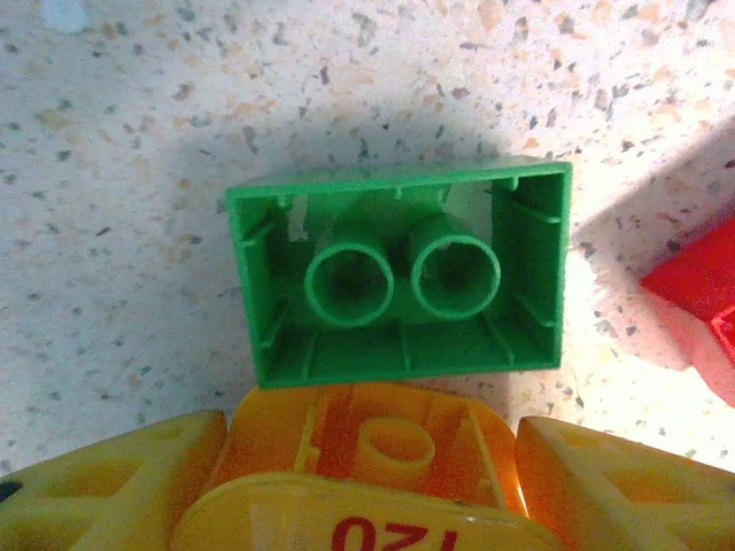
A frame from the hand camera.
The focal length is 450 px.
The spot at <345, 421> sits 8.2 cm from the camera.
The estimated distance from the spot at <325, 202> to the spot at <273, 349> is 2.8 cm.
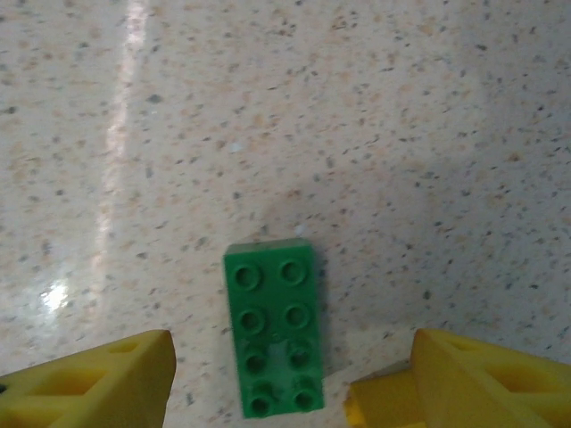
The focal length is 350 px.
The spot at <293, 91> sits 13.6 cm from the camera.
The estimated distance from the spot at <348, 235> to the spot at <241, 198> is 4.6 cm.
